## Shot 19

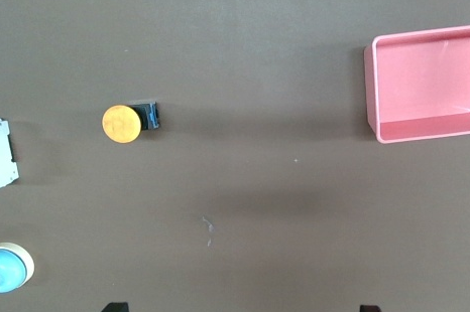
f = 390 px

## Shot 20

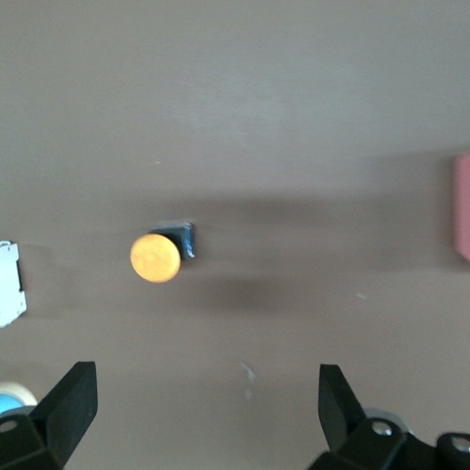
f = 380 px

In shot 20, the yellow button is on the left.
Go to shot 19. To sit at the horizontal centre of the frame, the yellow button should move right.
